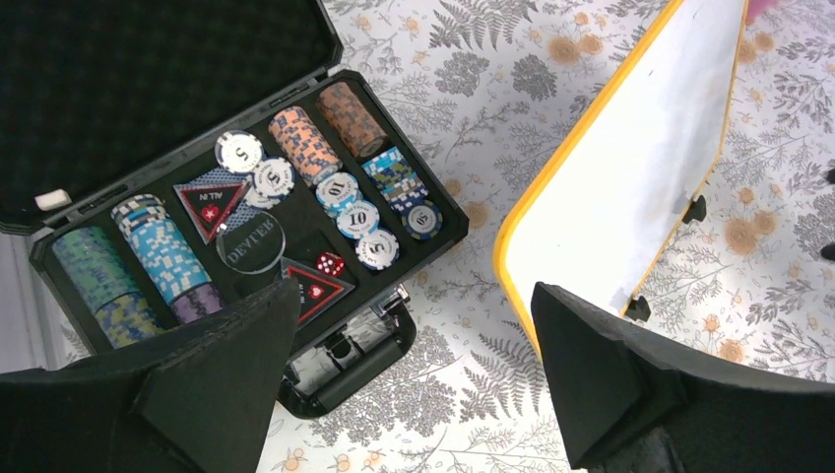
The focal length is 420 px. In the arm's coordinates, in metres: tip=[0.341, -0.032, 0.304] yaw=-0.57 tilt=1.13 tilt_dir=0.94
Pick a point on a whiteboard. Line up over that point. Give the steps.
Whiteboard: at (596, 216)
Spot straight below the gripper: (378, 330)
Gap right in the picture ≈ 0.142 m
Gap up in the picture ≈ 0.072 m
Picture right, in the arm's axes = (cos(yaw), sin(yaw)) = (cos(-0.57), sin(-0.57)) = (0.842, -0.540)
Picture up, in the arm's axes = (-sin(yaw), cos(yaw)) = (0.540, 0.842)
Move = gap right × picture right + gap up × picture up = 0.142 × (0.842, -0.540) + 0.072 × (0.540, 0.842) = (0.158, -0.016) m
Target = tip + move = (0.341, -0.032) + (0.158, -0.016) = (0.499, -0.048) m
Distance to move = √(0.158² + (-0.016)²) = 0.159 m
Lined up before the move (within 0.02 m)? 0.159 ≥ 0.02, so no
